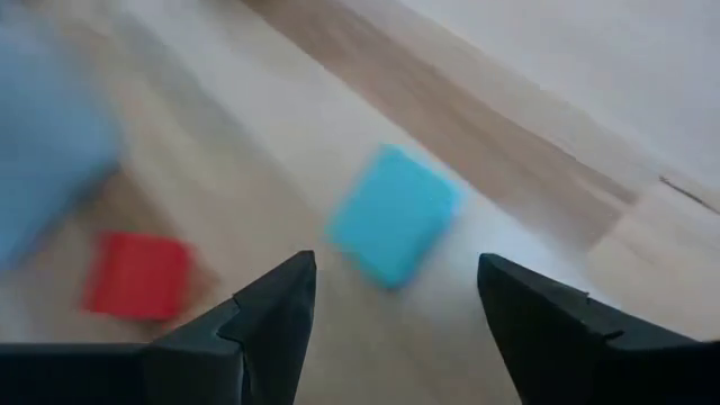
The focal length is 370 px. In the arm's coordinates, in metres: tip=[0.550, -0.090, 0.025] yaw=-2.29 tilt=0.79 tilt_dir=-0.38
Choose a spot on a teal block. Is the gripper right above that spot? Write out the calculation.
Teal block: at (393, 214)
Where the gripper would land: (402, 269)
Error right in the image ≈ -0.002 m
Error up in the image ≈ 0.018 m
Image right, in the arm's axes = (cos(yaw), sin(yaw)) = (cos(-2.29), sin(-2.29)) = (-0.659, -0.752)
Image up, in the arm's axes = (-sin(yaw), cos(yaw)) = (0.752, -0.659)
Move = error right * image right + error up * image up = -0.002 * (-0.659, -0.752) + 0.018 * (0.752, -0.659) = (0.015, -0.010) m
Goal = tip + move = (0.550, -0.090) + (0.015, -0.010) = (0.565, -0.100) m
Distance to move = sqrt(0.015^2 + (-0.010)^2) = 0.018 m
Lined up (within 0.02 m)? 0.018 < 0.02, so yes
